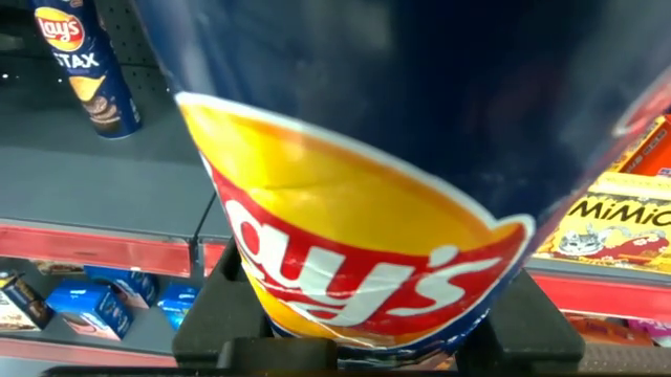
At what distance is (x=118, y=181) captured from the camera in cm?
43.8

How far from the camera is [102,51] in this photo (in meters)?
0.47

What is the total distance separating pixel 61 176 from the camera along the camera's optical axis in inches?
17.36

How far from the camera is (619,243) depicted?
1.161ft

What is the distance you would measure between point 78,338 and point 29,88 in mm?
471

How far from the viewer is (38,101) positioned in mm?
548

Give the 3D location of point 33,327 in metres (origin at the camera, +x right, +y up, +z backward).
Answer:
(-0.588, -0.274, -0.661)

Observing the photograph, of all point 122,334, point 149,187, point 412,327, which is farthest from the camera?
point 122,334

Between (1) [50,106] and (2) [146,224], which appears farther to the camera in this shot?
(1) [50,106]

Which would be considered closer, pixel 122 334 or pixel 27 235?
pixel 27 235

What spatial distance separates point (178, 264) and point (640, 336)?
0.74 metres

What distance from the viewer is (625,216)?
1.083 feet

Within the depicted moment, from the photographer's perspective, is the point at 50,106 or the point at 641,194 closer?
the point at 641,194

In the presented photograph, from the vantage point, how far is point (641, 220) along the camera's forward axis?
332 millimetres

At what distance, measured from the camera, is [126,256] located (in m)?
0.39

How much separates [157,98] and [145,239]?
11.42 inches

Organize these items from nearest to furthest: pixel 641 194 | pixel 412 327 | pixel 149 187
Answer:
pixel 412 327, pixel 641 194, pixel 149 187

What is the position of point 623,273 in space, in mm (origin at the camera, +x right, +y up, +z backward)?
(315, -96, -377)

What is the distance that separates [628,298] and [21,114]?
850 millimetres

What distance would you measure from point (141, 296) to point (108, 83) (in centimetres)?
42.2

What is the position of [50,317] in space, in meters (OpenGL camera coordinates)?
(-0.571, -0.264, -0.682)

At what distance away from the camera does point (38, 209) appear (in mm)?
402

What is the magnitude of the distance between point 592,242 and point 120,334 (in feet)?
2.58
